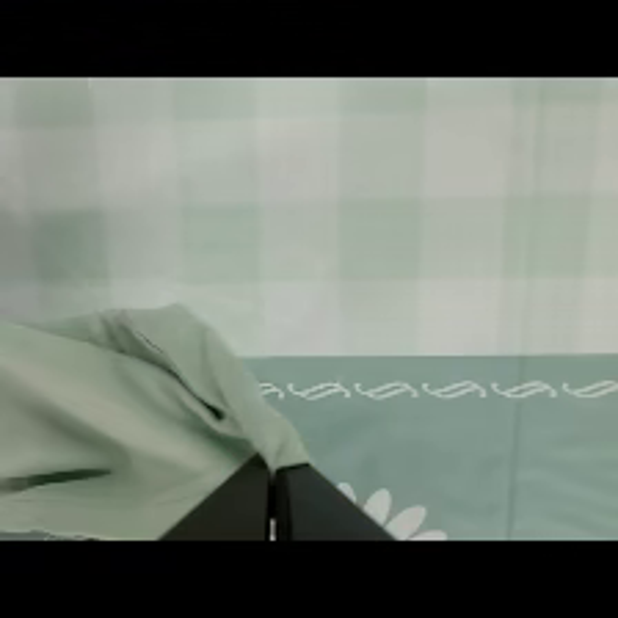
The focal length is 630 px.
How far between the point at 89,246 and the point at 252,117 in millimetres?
107

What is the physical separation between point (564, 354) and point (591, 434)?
48 millimetres

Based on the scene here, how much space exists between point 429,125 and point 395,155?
2.1 centimetres

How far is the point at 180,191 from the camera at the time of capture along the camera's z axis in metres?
0.32

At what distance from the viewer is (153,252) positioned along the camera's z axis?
330 mm

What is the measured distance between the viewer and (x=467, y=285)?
0.32 m

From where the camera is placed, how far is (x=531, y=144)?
30.8cm

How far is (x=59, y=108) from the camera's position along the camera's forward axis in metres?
0.32

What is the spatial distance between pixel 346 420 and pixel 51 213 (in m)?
0.19

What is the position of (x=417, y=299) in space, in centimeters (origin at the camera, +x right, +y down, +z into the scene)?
(7.8, -2.3, 32.8)

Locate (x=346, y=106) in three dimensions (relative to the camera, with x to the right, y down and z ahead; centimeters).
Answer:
(3.8, -11.6, 30.8)

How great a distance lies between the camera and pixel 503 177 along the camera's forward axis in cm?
31.2

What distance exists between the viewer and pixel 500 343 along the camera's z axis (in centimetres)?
33.0

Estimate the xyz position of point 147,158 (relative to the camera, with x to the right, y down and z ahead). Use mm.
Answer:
(-61, -94, 319)

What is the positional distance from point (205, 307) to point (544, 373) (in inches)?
7.15

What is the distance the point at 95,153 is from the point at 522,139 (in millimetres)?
211

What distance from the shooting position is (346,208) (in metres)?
0.32

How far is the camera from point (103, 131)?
317 millimetres
